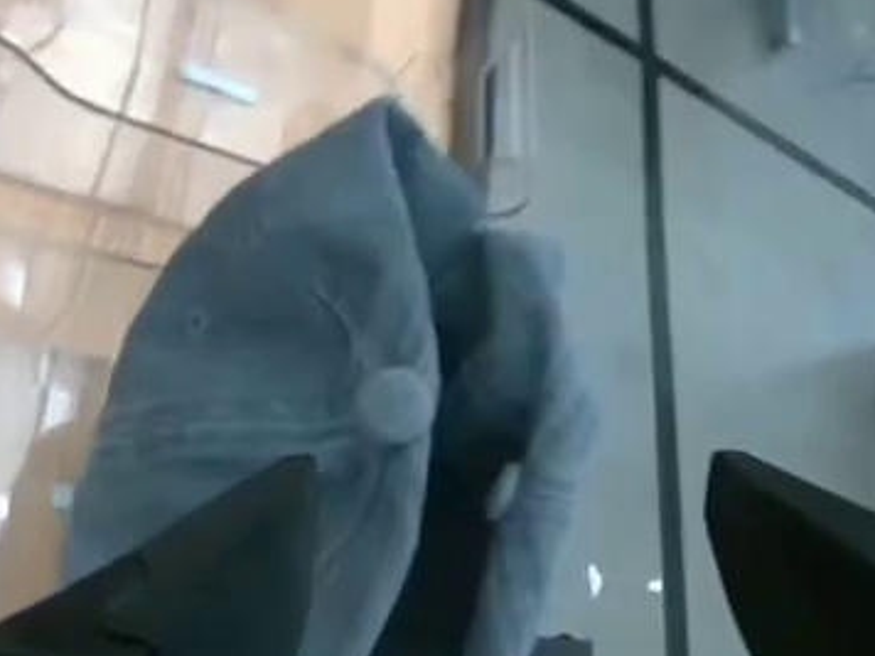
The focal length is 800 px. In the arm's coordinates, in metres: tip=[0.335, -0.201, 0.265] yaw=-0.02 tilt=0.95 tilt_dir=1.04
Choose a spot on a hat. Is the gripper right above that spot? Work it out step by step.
Hat: at (355, 416)
Spot straight below the gripper: (73, 630)
Offset right in the picture ≈ 0.012 m
Offset up in the picture ≈ 0.032 m
Picture right, in the arm's axes = (cos(yaw), sin(yaw)) = (cos(-0.02), sin(-0.02)) = (1.000, -0.020)
Picture up, in the arm's axes = (-sin(yaw), cos(yaw)) = (0.020, 1.000)
Move = offset right * picture right + offset up * picture up = 0.012 * (1.000, -0.020) + 0.032 * (0.020, 1.000) = (0.013, 0.032) m
Goal = tip + move = (0.335, -0.201) + (0.013, 0.032) = (0.348, -0.169) m
Length of the move = sqrt(0.013^2 + 0.032^2) = 0.035 m
Lined up (within 0.02 m)? 0.035 >= 0.02, so no
